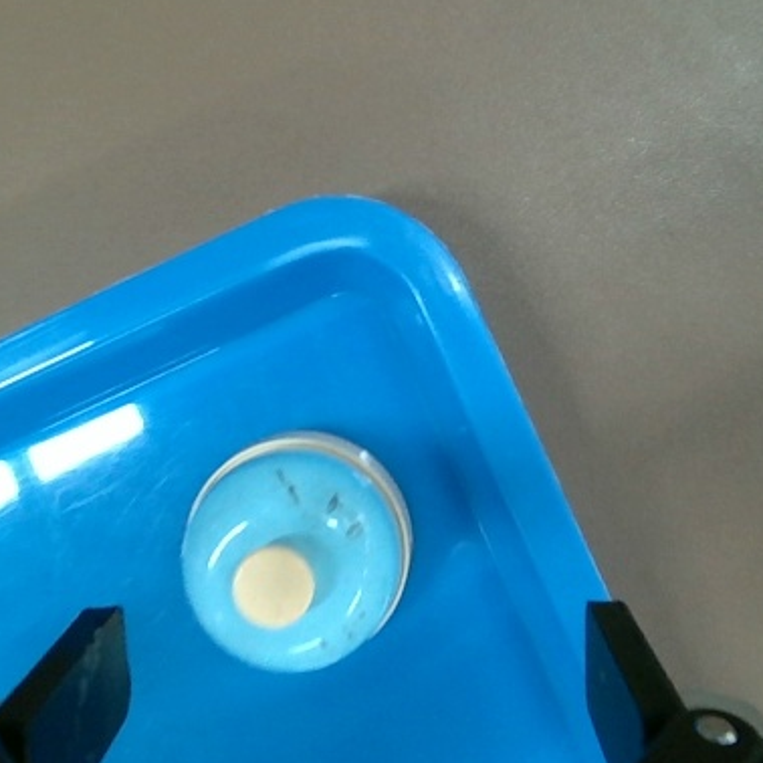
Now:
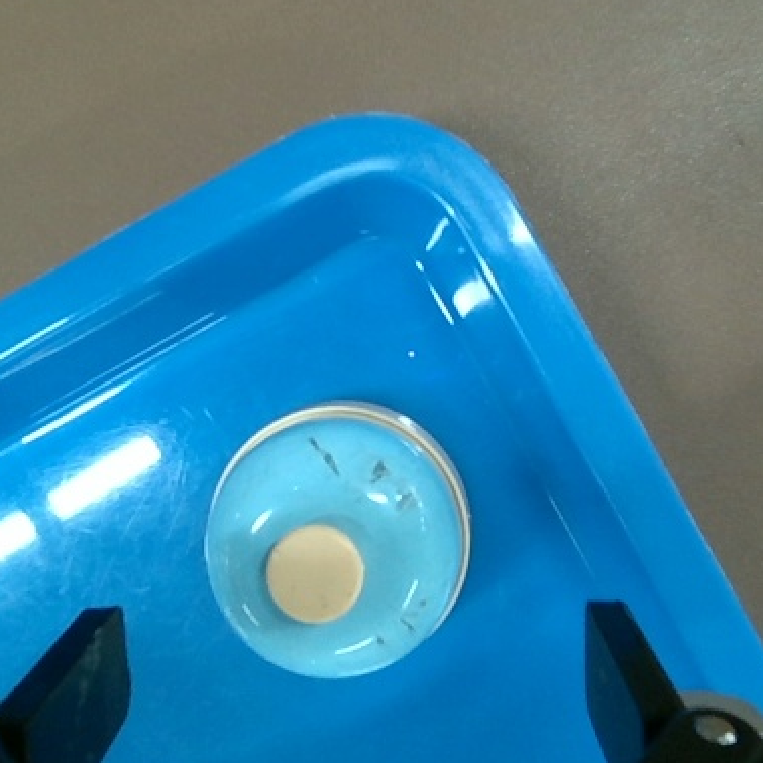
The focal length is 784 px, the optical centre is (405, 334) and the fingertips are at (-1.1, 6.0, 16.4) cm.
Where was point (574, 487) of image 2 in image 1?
[497, 519]
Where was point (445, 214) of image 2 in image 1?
[405, 285]
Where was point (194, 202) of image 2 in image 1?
[193, 261]
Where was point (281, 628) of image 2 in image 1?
[242, 630]
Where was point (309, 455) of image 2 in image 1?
[276, 485]
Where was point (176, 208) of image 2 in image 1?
[178, 264]
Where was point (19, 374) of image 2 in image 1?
[32, 392]
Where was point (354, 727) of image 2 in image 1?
[301, 712]
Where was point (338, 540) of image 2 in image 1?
[295, 559]
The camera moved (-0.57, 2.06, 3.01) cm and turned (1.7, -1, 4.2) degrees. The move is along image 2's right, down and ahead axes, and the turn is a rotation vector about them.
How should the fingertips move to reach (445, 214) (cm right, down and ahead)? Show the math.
Same point in image 1: (405, 285)
Lens distortion: small
Corrected for the turn = (405, 285) rotated by (-1.7, 1, -4.2) degrees = (416, 308)
Disparity in y = 308 - 214 = 94 px
Pixels from centre = 308 - 334 = -26 px
Depth = (focal length * move down - pixels from centre * move ahead) / disparity = (784 * 2.06 - (-26) * 3.01) / 94 = (1615.04 - (-78.26)) / 94 = 1693.3 / 94 = 18.0 cm
Right of the camera = (x - centre x) * depth / focal length = (445 - 405) * 18.0 / 784 = 0.9 cm
Down from the camera = (y - centre y) * depth / focal length = (214 - 334) * 18.0 / 784 = -2.8 cm
Offset = (right, down, depth) - fingertips = (0.9, -2.8, 18.0) - (-1.1, 6.0, 16.4) = (2.0, -8.8, 1.6) cm
Between the fingers? no
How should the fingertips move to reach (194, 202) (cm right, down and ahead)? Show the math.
Same point in image 1: (193, 261)
Lens distortion: small
Corrected for the turn = (193, 261) rotated by (-1.7, 1, -4.2) degrees = (204, 300)
Disparity in y = 300 - 202 = 98 px
Pixels from centre = 300 - 334 = -34 px
Depth = (focal length * move down - pixels from centre * move ahead) / disparity = (784 * 2.06 - (-34) * 3.01) / 98 = (1615.04 - (-102.34)) / 98 = 1717.38 / 98 = 17.5 cm
Right of the camera = (x - centre x) * depth / focal length = (194 - 405) * 17.5 / 784 = -4.7 cm
Down from the camera = (y - centre y) * depth / focal length = (202 - 334) * 17.5 / 784 = -2.9 cm
Offset = (right, down, depth) - fingertips = (-4.7, -2.9, 17.5) - (-1.1, 6.0, 16.4) = (-3.6, -8.9, 1.1) cm
Between the fingers? no
